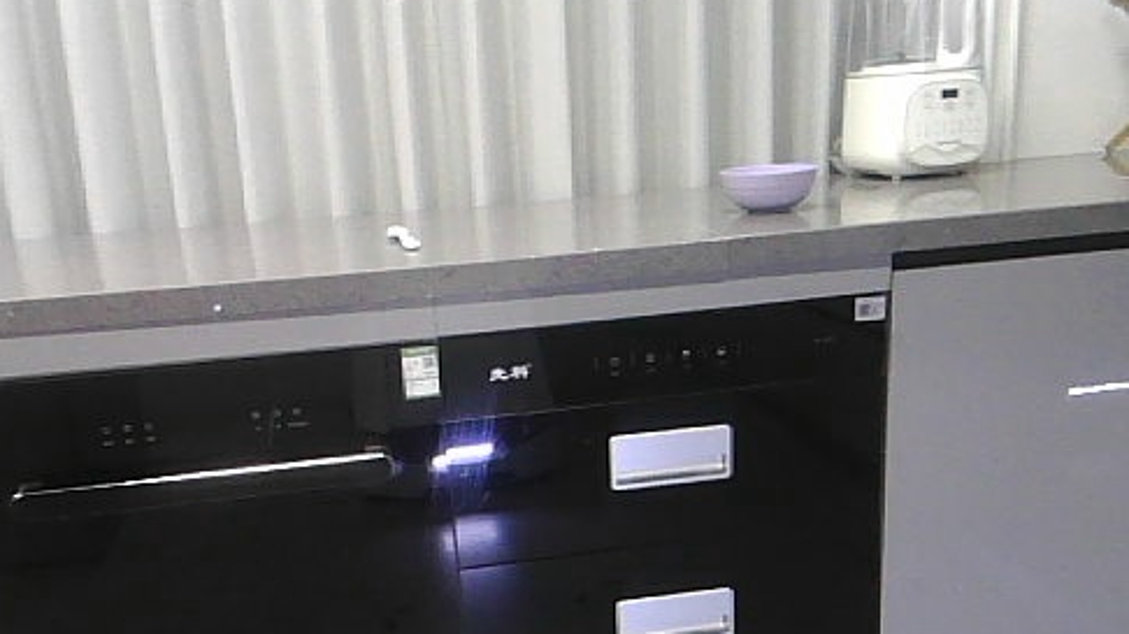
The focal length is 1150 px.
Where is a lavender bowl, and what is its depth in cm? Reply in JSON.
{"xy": [770, 186], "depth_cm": 154.5}
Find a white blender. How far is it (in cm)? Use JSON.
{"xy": [914, 70], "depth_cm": 183.0}
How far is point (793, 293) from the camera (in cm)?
144.1
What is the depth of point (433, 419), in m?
1.42
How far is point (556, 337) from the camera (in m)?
1.41
